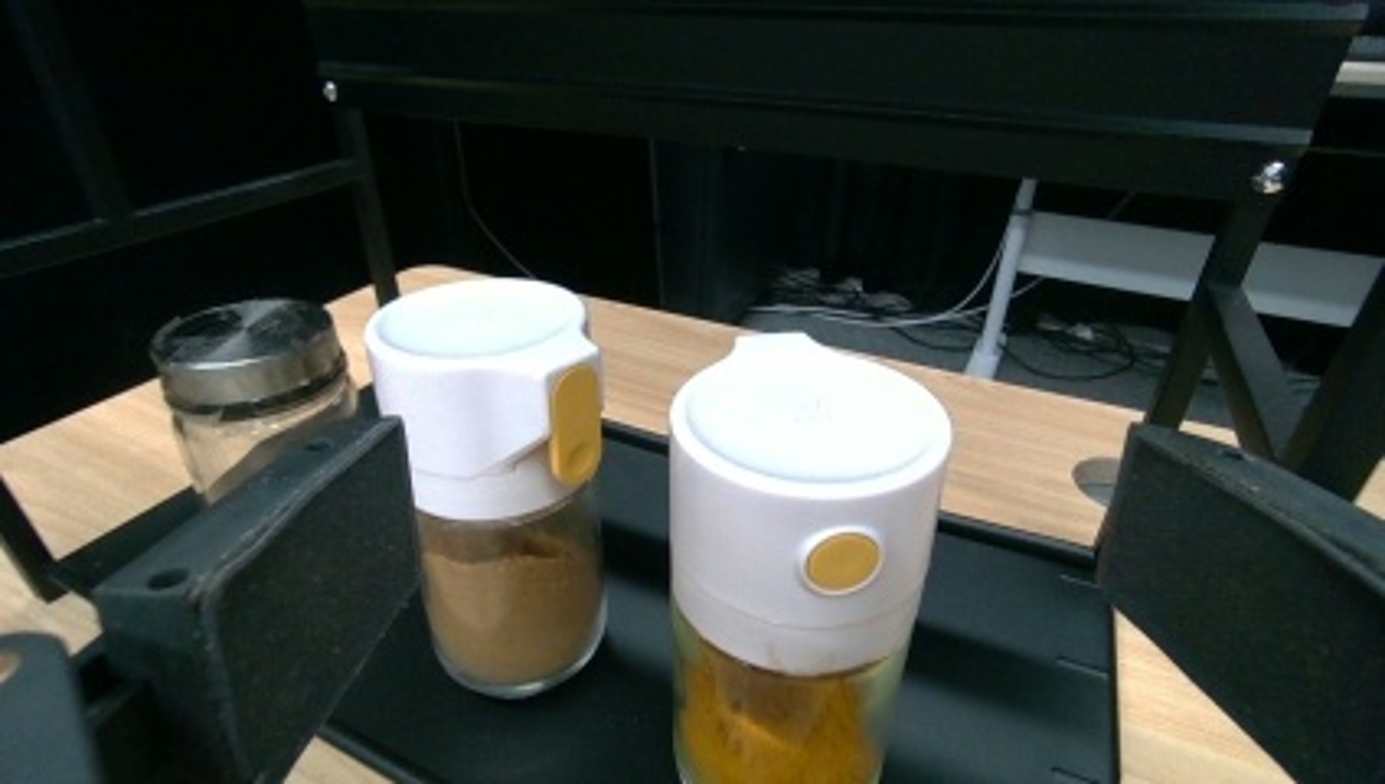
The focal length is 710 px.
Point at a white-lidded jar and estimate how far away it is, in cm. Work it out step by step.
Location: (811, 449)
Opposite edges: (674, 558), (929, 558)
Span in pixels = 929 - 674 = 255 px
Actual span: about 5.1 cm
Depth = focal length * actual span / span in pixels = 710 * 5.1 / 255 = 14.2 cm
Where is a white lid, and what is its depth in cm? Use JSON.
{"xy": [481, 351], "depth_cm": 15.9}
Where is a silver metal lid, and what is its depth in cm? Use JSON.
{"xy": [253, 351], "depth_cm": 21.0}
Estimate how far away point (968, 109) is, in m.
0.211
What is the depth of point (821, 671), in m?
0.143
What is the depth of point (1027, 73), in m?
0.201
